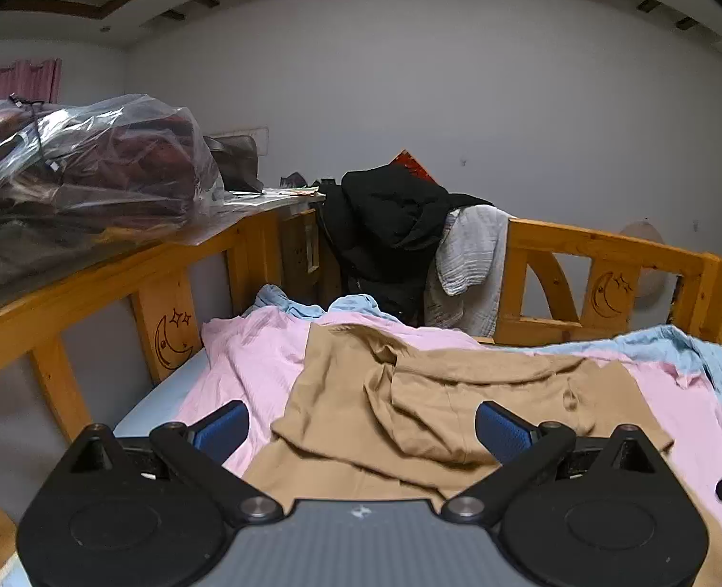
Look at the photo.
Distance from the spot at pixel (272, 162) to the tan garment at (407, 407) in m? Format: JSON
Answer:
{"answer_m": 2.31}
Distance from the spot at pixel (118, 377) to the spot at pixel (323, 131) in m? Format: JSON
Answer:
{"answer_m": 2.17}
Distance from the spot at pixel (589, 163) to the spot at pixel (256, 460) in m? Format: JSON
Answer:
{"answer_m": 2.44}
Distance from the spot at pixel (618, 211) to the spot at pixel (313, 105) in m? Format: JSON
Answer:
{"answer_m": 2.19}
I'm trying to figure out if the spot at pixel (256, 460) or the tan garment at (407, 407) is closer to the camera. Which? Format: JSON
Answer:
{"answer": "spot at pixel (256, 460)"}
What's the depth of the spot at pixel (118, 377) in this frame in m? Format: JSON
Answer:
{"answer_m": 0.41}
